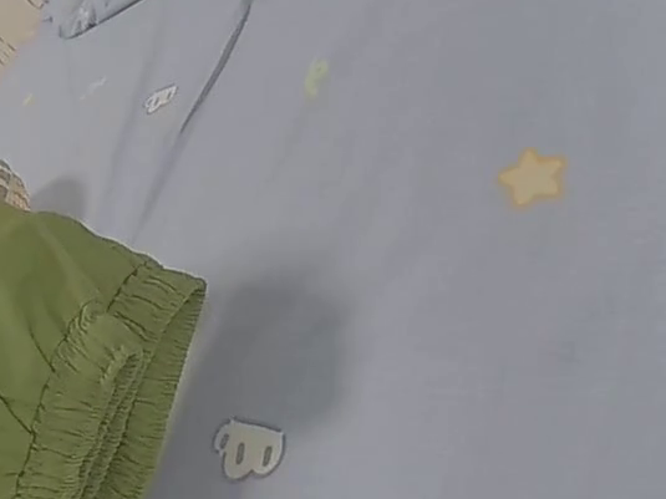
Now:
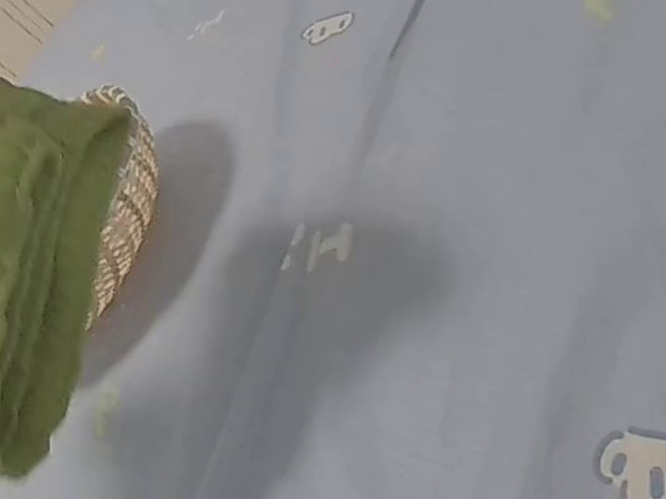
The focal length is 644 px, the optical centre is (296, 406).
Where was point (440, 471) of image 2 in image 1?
hidden
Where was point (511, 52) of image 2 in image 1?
[251, 127]
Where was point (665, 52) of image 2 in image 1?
[338, 123]
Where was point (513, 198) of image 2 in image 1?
[216, 250]
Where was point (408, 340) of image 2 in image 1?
hidden
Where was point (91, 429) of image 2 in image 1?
out of view
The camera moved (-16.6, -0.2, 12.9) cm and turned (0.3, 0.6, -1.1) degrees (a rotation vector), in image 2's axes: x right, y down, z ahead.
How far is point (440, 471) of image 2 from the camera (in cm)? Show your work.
Match in image 1: hidden, so can't triangulate
Depth by eye ≈ 27.0 cm
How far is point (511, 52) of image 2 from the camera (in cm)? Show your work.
Match in image 1: (251, 127)
Lens distortion: too large to triangulate
Depth by eye ≈ 35.0 cm
